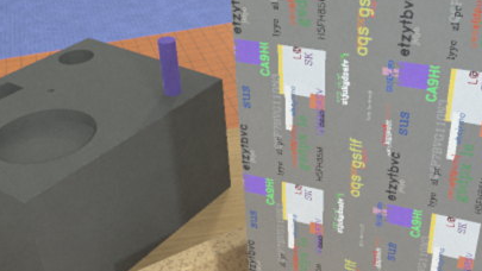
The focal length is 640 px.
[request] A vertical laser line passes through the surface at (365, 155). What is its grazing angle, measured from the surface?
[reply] 0 deg
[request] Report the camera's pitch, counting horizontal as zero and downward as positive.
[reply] 32 deg
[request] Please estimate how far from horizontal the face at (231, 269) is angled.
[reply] 90 deg
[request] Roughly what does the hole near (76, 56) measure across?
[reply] 2.2 centimetres
